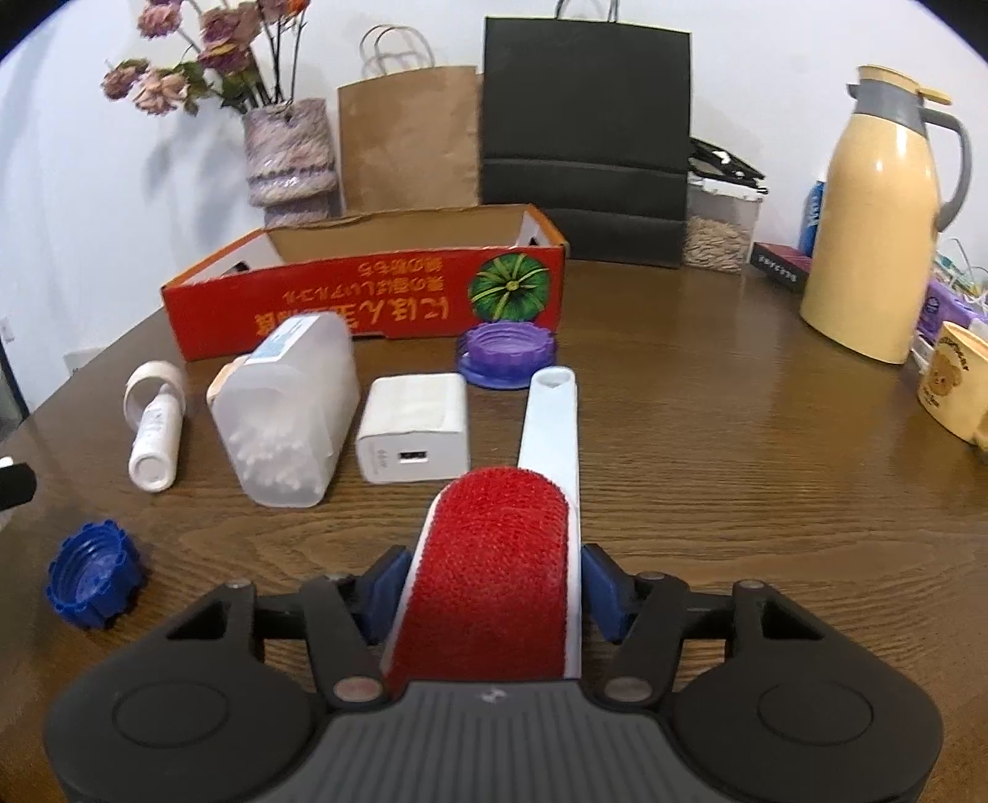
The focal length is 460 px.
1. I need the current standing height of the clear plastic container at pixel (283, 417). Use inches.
2.6 inches
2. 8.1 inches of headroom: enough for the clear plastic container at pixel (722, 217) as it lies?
Yes
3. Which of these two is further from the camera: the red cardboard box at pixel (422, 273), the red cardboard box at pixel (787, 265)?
The red cardboard box at pixel (787, 265)
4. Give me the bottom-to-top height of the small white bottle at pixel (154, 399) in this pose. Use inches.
1.7 inches
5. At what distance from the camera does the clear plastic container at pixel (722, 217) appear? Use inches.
19.2 inches
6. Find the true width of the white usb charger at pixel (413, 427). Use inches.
1.9 inches
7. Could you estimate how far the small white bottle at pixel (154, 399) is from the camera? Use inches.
9.1 inches
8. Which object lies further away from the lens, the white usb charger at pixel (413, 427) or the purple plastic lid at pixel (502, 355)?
The purple plastic lid
